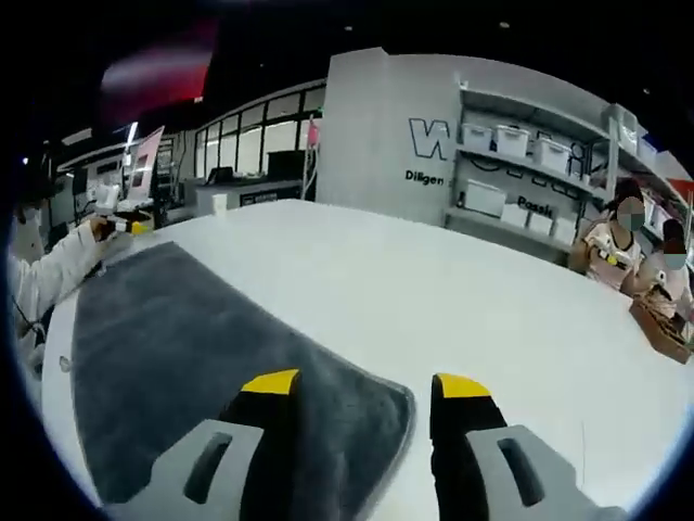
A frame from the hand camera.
* **distance between the surface at (447, 134) and the surface at (427, 186):** 2.2 ft
* **distance between the grey towel at (206, 347) and the surface at (359, 126):** 9.5 ft
* **distance between the surface at (524, 327) and the surface at (508, 277):** 0.7 ft
* **distance between the surface at (406, 245) and the surface at (452, 137):** 7.1 ft
* **nearer to lens (the surface at (452, 137) / the grey towel at (206, 347)):** the grey towel at (206, 347)
